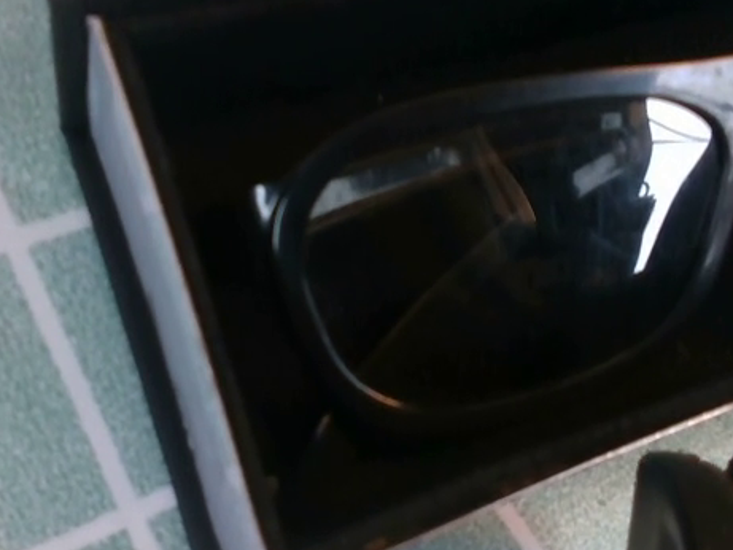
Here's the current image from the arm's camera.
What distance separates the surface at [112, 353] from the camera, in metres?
0.129 meters.

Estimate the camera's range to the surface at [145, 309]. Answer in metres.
0.127 meters.

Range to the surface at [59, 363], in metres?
0.128 meters.

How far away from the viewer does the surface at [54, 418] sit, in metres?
0.126 meters.

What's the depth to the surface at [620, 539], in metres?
0.141 meters.

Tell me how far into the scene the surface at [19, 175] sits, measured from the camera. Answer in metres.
0.133 meters.

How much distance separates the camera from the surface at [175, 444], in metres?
0.126 meters.

